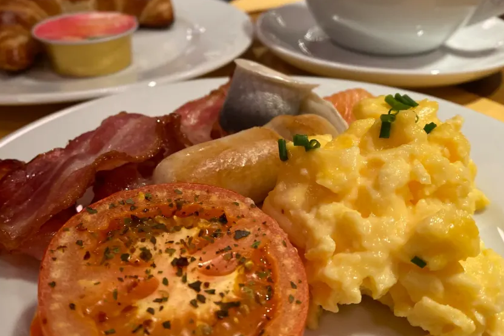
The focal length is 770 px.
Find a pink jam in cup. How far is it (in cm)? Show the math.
Pixel: (83, 26)
Edge pixels: (33, 31), (135, 21)
Span in pixels = sqrt((135 - 33)^2 + (31 - 21)^2) = 102 px
True span ≈ 5.9 cm
Distance = focal length * true span / span in pixels = 770 * 5.9 / 102 = 44.5 cm
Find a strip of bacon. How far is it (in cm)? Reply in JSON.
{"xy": [63, 180], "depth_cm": 29.4}
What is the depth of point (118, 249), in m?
0.259
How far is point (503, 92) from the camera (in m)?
0.401
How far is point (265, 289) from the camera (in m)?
0.254
